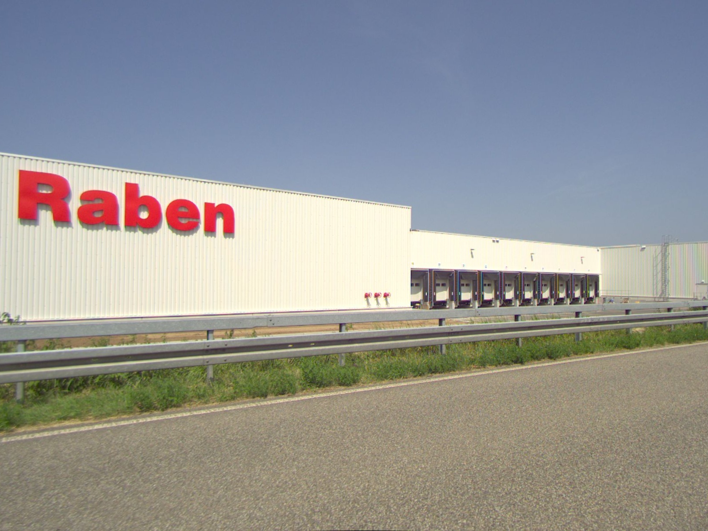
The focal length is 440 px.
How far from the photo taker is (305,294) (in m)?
28.5

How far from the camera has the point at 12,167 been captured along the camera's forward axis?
20.5 metres

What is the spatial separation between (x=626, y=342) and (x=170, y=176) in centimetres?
2277

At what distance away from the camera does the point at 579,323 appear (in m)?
9.20

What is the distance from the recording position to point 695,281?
5812 centimetres

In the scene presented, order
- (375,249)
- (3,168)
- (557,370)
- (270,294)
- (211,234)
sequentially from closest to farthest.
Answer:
(557,370)
(3,168)
(211,234)
(270,294)
(375,249)

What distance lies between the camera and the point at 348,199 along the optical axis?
3047 centimetres

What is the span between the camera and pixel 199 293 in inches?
981

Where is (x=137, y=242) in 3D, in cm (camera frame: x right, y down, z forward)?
(-1137, -115, 2327)

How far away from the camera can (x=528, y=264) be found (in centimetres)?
5939

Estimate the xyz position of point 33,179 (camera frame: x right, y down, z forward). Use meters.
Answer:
(-14.98, -3.87, 20.86)

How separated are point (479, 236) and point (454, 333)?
160 ft

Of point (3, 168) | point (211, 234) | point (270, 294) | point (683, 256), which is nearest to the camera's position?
point (3, 168)

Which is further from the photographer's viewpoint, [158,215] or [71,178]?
[158,215]

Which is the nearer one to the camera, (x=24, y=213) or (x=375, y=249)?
(x=24, y=213)

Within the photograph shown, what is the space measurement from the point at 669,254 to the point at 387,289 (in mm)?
51372

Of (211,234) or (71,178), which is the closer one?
(71,178)

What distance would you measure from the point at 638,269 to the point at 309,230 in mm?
57812

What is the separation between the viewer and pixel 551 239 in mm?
62408

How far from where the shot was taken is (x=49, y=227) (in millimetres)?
21232

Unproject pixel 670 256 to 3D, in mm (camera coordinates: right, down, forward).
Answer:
(44954, -1260, 60718)

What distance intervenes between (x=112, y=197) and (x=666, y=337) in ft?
78.1

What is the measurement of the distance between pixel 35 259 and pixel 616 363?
938 inches
